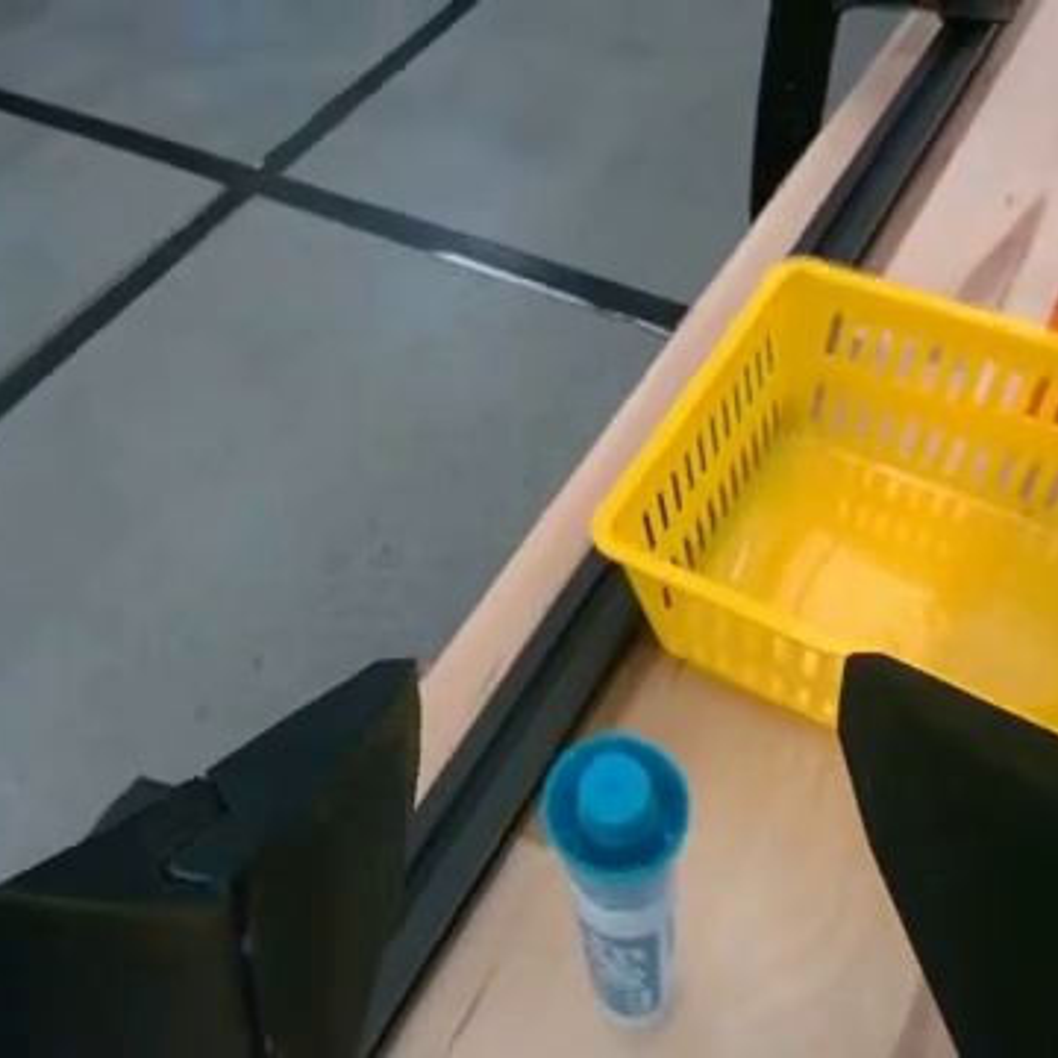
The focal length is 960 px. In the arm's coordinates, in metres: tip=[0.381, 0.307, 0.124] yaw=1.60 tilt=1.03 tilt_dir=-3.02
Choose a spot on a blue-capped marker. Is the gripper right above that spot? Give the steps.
Blue-capped marker: pixel (615, 871)
Going straight down, the gripper lands at: (652, 765)
Error right in the picture ≈ -0.005 m
Error up in the picture ≈ -0.012 m
Picture right, in the arm's axes = (cos(yaw), sin(yaw)) = (cos(1.60), sin(1.60)) = (-0.029, 1.000)
Picture up, in the arm's axes = (-sin(yaw), cos(yaw)) = (-1.000, -0.029)
Move = error right × picture right + error up × picture up = -0.005 × (-0.029, 1.000) + (-0.012) × (-1.000, -0.029) = (0.012, -0.005) m
Goal = tip + move = (0.381, 0.307) + (0.012, -0.005) = (0.393, 0.302) m
Length of the move = √(0.012² + (-0.005)²) = 0.013 m
Lined up (within 0.02 m)? 0.013 < 0.02, so yes
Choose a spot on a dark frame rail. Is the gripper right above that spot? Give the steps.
Dark frame rail: pixel (548, 706)
Going straight down, the gripper lands at: (652, 765)
Error right in the picture ≈ -0.029 m
Error up in the picture ≈ 0.062 m
Picture right, in the arm's axes = (cos(yaw), sin(yaw)) = (cos(1.60), sin(1.60)) = (-0.029, 1.000)
Picture up, in the arm's axes = (-sin(yaw), cos(yaw)) = (-1.000, -0.029)
Move = error right × picture right + error up × picture up = -0.029 × (-0.029, 1.000) + 0.062 × (-1.000, -0.029) = (-0.061, -0.031) m
Goal = tip + move = (0.381, 0.307) + (-0.061, -0.031) = (0.320, 0.276) m
Length of the move = √((-0.061)² + (-0.031)²) = 0.068 m
Lined up (within 0.02 m)? 0.068 ≥ 0.02, so no
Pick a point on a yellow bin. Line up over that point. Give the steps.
Yellow bin: pixel (1018, 559)
Going straight down, the gripper lands at: (652, 765)
Error right in the picture ≈ 0.099 m
Error up in the picture ≈ 0.106 m
Picture right, in the arm's axes = (cos(yaw), sin(yaw)) = (cos(1.60), sin(1.60)) = (-0.029, 1.000)
Picture up, in the arm's axes = (-sin(yaw), cos(yaw)) = (-1.000, -0.029)
Move = error right × picture right + error up × picture up = 0.099 × (-0.029, 1.000) + 0.106 × (-1.000, -0.029) = (-0.109, 0.096) m
Goal = tip + move = (0.381, 0.307) + (-0.109, 0.096) = (0.272, 0.403) m
Length of the move = √((-0.109)² + 0.096²) = 0.145 m
Lined up already (within 0.02 m)? 0.145 ≥ 0.02, so no
